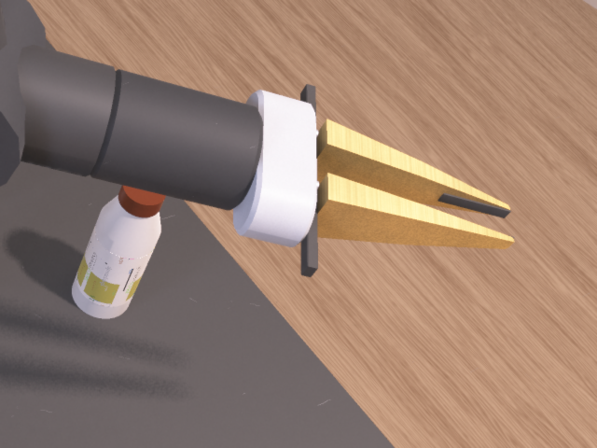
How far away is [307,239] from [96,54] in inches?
61.81

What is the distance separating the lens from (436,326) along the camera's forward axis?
196.2 cm

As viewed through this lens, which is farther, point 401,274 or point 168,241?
point 401,274

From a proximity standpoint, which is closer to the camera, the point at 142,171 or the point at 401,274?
the point at 142,171

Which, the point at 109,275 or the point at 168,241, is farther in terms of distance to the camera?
the point at 168,241

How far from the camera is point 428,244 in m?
0.641

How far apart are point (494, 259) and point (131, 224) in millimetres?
1415

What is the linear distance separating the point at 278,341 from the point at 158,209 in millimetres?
171

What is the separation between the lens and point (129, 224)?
2.596ft

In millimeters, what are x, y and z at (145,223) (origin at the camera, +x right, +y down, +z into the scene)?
(-103, 0, 794)

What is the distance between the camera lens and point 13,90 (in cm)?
53.7

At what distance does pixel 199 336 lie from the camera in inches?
34.63

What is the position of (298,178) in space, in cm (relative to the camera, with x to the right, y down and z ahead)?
(0.0, -2.3, 59.1)

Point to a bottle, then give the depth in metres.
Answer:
(118, 253), 0.804 metres

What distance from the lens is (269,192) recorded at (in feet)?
1.903

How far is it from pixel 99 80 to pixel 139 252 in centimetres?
26.0

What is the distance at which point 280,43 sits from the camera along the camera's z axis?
230.6 cm

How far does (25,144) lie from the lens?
1.818 feet
